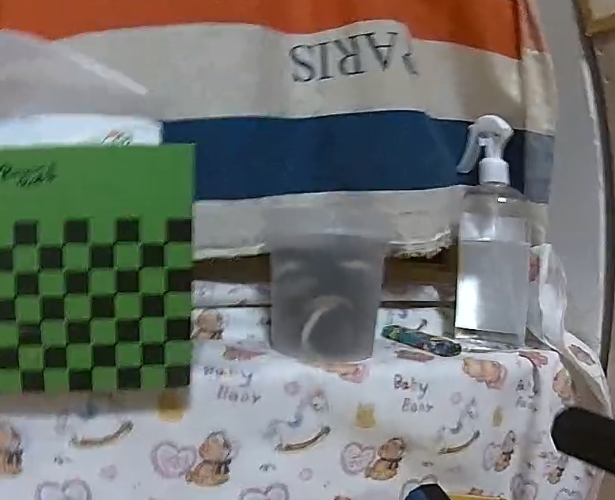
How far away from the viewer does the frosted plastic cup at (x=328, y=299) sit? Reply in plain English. Around 331 millimeters.
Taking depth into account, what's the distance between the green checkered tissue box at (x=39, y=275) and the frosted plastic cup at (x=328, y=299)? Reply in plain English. They're about 188 millimeters apart.
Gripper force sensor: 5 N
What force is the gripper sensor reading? The gripper force sensor reads 5 N.
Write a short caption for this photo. A green checkered box, a frosted container and a spray bottle sit on a bear-print cloth.
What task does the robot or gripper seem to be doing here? It may be getting ready to pick up or move one of the items on the cloth, though no object is clearly being held.
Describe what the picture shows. On a white cloth printed with bears, rocking horses and hearts are a green and black checkered box, a frosted plastic container, a small multicoloured item and a clear spray bottle, with an orange, cream and blue striped fabric behind them.
